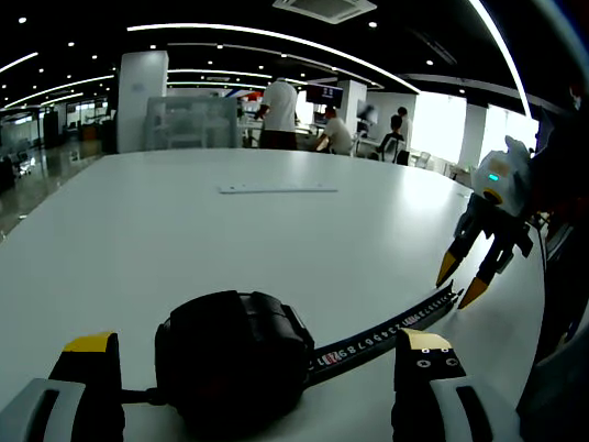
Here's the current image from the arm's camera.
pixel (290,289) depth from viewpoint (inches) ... 9.3
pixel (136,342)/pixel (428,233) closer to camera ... pixel (136,342)
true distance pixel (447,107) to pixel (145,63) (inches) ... 279.9
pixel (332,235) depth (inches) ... 14.2
